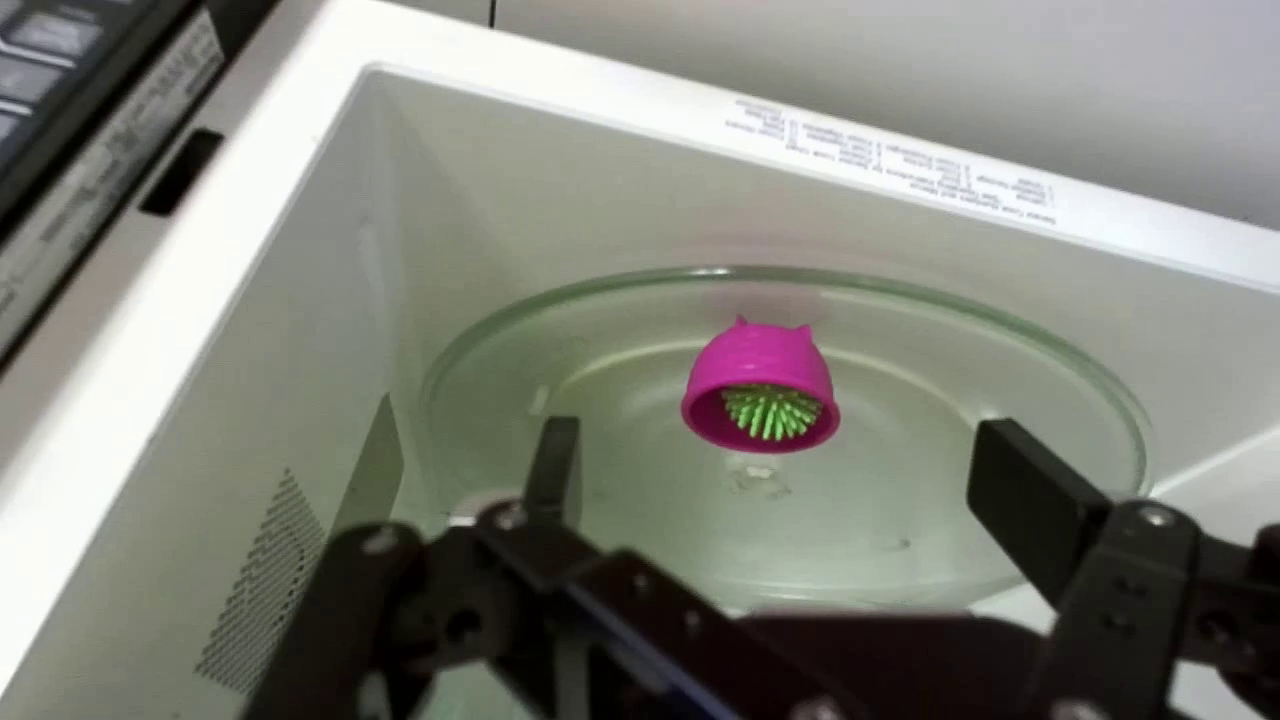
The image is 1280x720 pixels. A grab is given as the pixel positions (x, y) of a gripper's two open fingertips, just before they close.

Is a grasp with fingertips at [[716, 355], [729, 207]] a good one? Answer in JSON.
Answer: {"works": false, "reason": "finger_hits_object"}

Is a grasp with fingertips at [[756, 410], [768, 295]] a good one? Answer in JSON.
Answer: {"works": true}

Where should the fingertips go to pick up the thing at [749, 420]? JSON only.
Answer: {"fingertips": [[664, 354], [865, 366]]}

